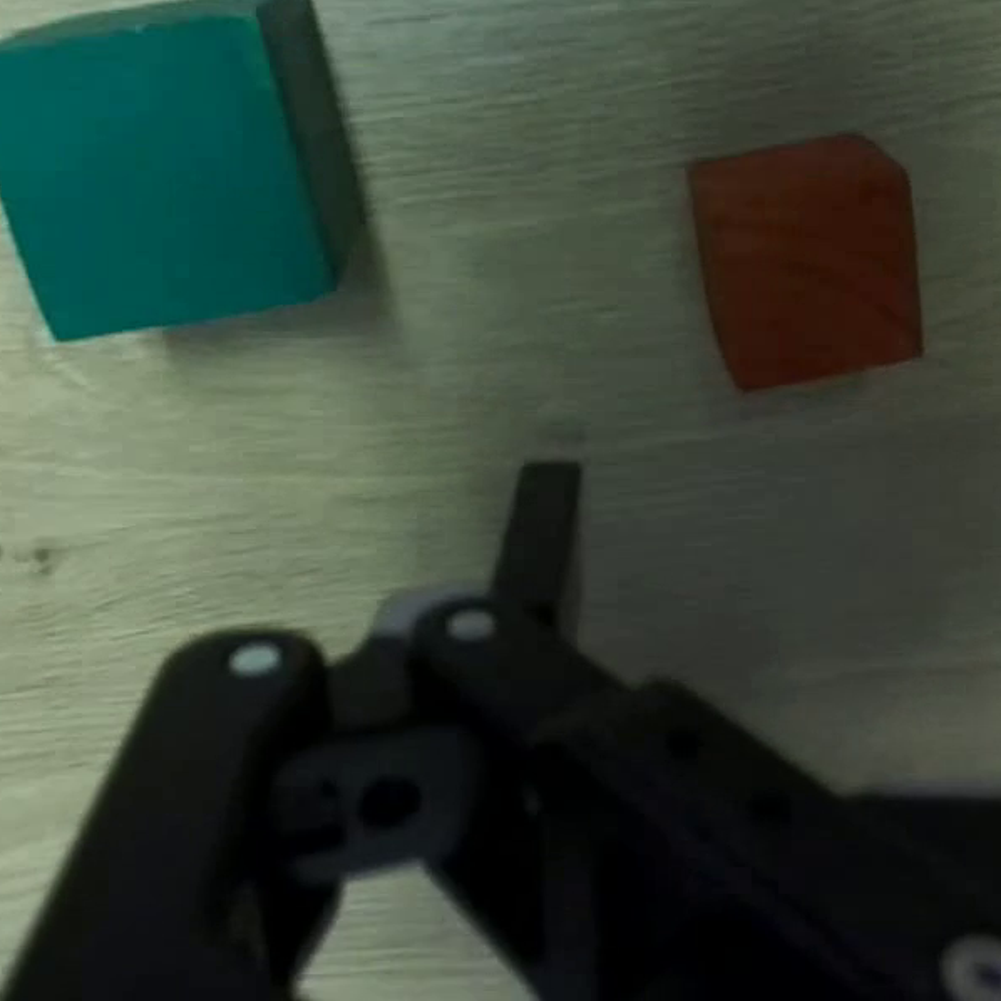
The span of the smaller-looking orange block at (814, 260) from edge to edge is 45 mm.
Between the green block at (151, 168) and the smaller-looking orange block at (814, 260), the one closer to the camera is the green block.
The real-world distance between the green block at (151, 168) and the smaller-looking orange block at (814, 260) is approximately 126 mm.
